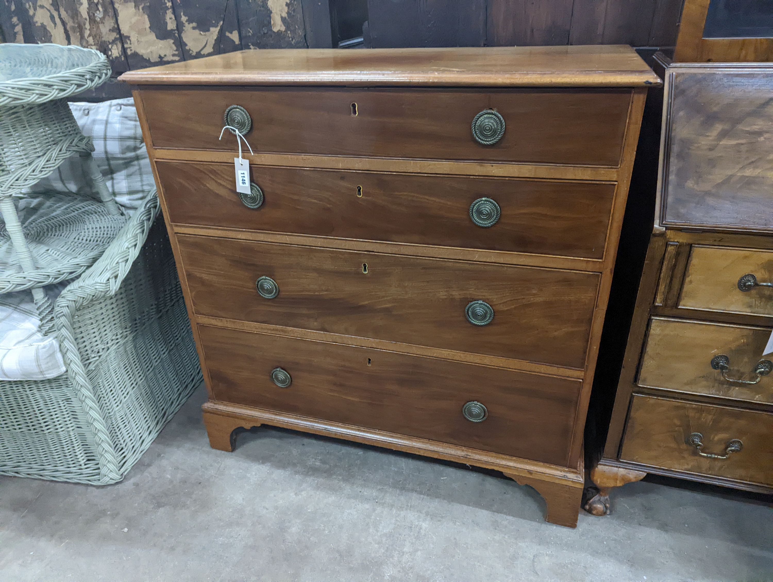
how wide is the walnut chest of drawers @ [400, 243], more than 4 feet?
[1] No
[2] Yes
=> 1
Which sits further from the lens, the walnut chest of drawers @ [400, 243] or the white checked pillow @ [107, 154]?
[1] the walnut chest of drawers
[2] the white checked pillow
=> 2
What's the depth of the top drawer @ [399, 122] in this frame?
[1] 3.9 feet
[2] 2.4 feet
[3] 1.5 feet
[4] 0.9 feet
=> 1
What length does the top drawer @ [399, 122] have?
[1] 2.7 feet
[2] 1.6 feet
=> 1
